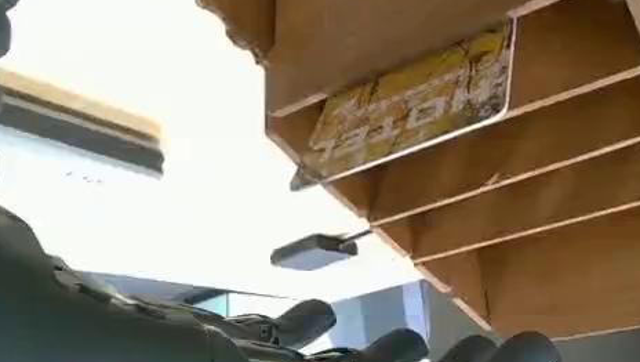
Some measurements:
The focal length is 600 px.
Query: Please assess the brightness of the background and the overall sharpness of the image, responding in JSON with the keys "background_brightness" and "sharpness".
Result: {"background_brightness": "overexposed", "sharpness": "somewhat soft"}
Query: Tell me the distance between the camera and the yellow card at x=413, y=108. Answer in inches.
Result: 5.1 in
Query: How far is it from the yellow card at x=413, y=108 over to point x=302, y=20 (inches)?
Result: 2.4 in
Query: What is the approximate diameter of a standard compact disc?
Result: A standard compact disc is approximately 12 centimetres in diameter.
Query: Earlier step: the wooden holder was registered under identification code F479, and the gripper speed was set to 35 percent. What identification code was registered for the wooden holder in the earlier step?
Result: F479
Query: please estimate depth for point x=302, y=20
Answer in inches.
Result: 6.9 in
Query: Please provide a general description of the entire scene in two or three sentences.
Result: A brown wooden structure with several parallel dividers occupies the upper right of the view, with a yellow patterned card among its dividers. A small grey block-like object appears near the centre against a very bright white background. Dark gripper parts are visible along the bottom edge.
Query: in the picture how much farther away point x=76, y=7 is than the box at x=589, y=265
Answer in inches.
Result: 1.4 in
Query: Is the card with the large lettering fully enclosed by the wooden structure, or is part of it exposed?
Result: Part of the card is exposed, with its lettered face visible.
